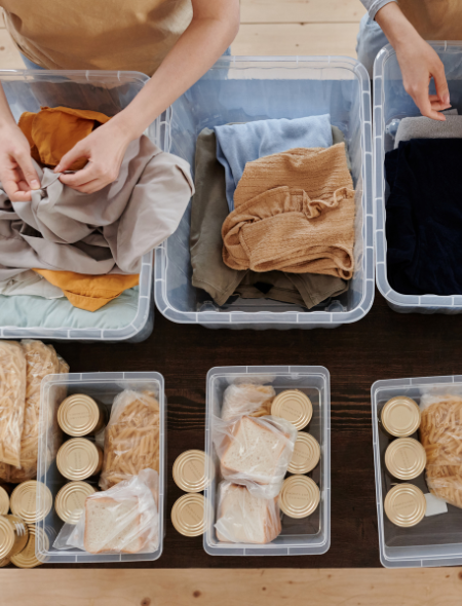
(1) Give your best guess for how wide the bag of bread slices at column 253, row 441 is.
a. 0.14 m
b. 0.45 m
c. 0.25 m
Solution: a. 0.14 m
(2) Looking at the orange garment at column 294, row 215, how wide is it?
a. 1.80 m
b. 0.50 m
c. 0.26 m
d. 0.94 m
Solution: c. 0.26 m
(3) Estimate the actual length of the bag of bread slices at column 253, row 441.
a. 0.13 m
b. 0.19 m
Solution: b. 0.19 m
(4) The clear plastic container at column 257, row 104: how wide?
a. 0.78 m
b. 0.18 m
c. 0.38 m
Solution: c. 0.38 m
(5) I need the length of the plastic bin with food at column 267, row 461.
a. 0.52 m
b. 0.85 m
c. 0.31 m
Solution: c. 0.31 m
